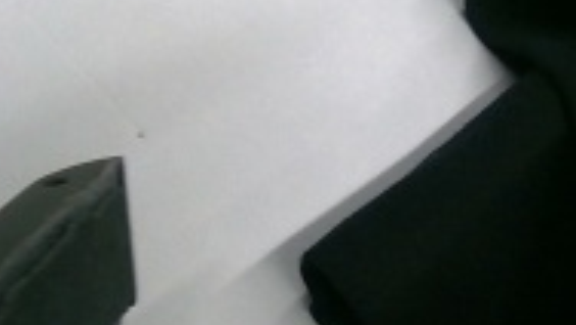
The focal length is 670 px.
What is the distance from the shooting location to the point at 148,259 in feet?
0.416

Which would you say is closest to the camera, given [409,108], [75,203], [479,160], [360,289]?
[75,203]

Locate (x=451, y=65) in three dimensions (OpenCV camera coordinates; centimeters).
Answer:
(4.3, -2.5, 17.1)

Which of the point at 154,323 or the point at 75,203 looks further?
the point at 154,323

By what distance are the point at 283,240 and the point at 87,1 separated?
0.070 m

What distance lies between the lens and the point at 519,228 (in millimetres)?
132

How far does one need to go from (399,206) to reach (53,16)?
0.085 meters

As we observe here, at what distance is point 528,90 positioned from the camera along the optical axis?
0.153m

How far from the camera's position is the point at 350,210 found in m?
0.142

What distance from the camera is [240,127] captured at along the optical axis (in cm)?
14.6

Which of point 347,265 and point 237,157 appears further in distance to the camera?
point 237,157

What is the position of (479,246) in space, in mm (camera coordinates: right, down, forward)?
(38, 16, 128)

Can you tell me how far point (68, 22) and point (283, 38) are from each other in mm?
48

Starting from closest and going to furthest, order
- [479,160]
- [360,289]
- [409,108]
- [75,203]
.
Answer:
[75,203] < [360,289] < [479,160] < [409,108]

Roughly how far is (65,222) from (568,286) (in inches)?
3.92

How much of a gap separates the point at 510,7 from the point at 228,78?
0.082m

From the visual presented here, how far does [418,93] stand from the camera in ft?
0.536

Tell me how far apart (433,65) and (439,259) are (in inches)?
2.48

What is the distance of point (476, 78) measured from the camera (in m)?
0.171

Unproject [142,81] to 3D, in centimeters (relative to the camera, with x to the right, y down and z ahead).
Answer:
(-3.1, -1.7, 14.6)

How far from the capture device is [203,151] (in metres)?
0.141

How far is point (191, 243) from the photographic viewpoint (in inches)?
5.12
